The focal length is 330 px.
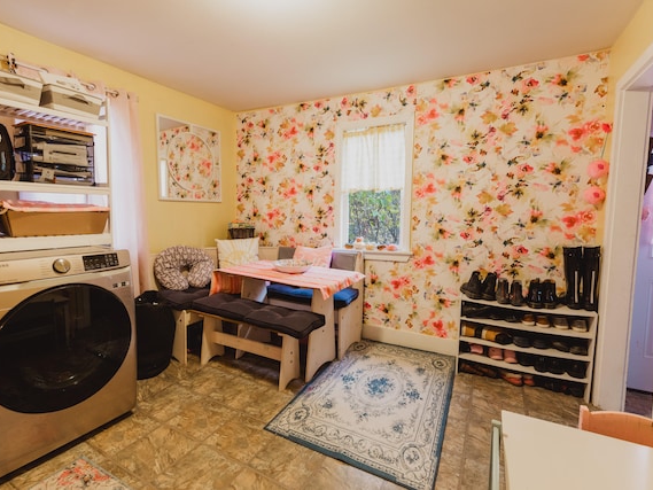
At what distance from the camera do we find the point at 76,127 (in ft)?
6.47

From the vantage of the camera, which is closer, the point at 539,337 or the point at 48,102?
the point at 48,102

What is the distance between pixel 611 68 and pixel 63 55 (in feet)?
12.5

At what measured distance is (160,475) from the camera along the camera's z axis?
1.51 meters

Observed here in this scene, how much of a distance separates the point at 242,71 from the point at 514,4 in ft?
6.27

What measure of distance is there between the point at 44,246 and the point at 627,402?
3.97 m

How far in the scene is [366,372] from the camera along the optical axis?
2.56 meters

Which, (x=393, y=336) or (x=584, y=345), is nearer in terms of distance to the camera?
(x=584, y=345)

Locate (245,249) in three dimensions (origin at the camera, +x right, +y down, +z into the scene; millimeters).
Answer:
(-850, 48, 3348)

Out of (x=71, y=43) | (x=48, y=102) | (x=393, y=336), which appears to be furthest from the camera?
(x=393, y=336)

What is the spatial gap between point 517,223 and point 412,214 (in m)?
0.82

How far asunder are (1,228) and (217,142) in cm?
229

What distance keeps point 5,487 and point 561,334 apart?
318 centimetres

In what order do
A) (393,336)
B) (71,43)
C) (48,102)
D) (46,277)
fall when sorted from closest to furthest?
(46,277) < (48,102) < (71,43) < (393,336)

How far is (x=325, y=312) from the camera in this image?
98.4 inches

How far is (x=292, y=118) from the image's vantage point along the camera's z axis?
136 inches

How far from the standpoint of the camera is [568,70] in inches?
96.2

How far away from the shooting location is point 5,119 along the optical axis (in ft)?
6.12

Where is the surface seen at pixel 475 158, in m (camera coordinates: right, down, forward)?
(1.22, -0.71, 2.74)

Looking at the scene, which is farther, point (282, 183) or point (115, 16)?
point (282, 183)

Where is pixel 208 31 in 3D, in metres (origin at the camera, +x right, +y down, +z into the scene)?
(-0.76, -1.36, 2.05)

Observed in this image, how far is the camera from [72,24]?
1.94 metres

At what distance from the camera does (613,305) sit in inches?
83.3
